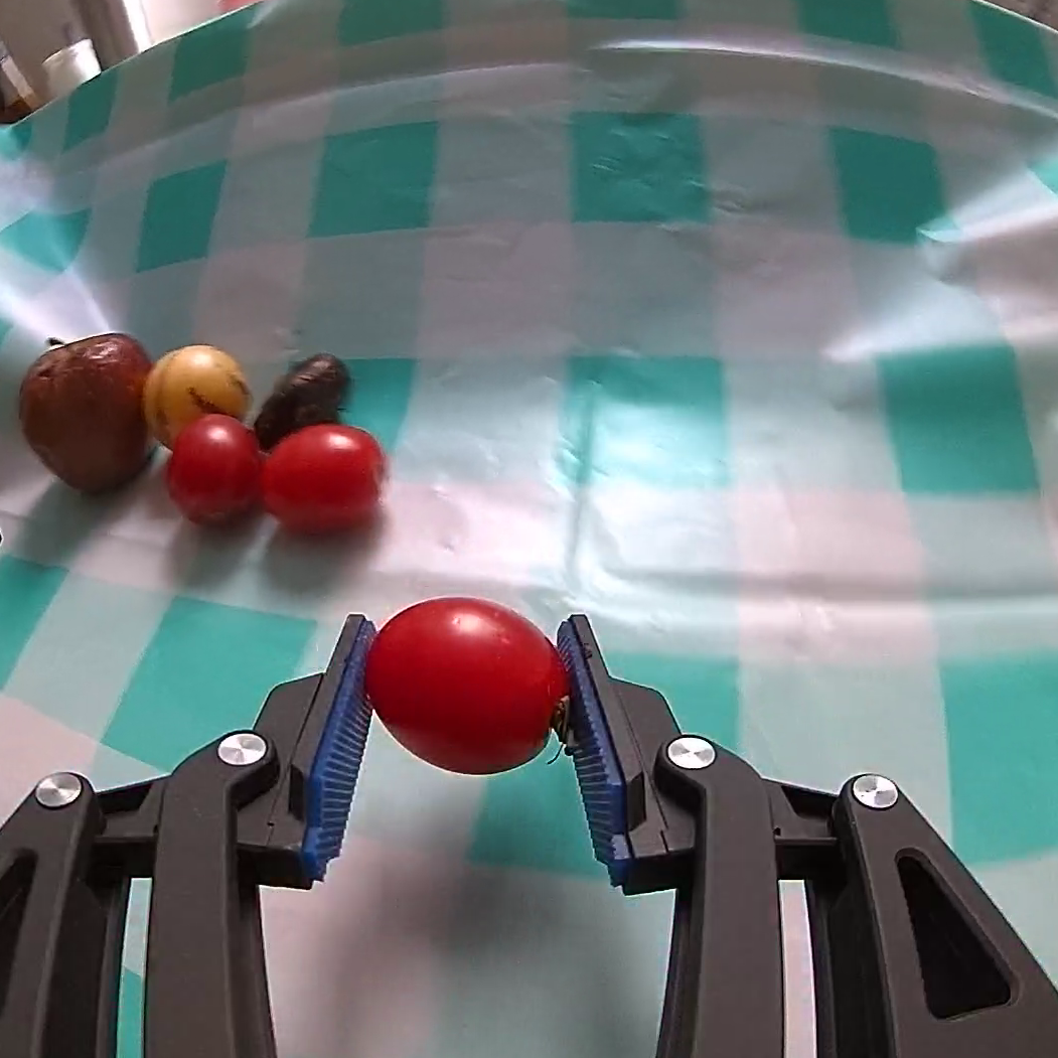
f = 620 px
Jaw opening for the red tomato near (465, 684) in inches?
Something like 1.4 in.

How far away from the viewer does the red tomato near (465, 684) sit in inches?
I'd say 3.9 in.

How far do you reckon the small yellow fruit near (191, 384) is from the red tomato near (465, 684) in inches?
I get 6.5 in.

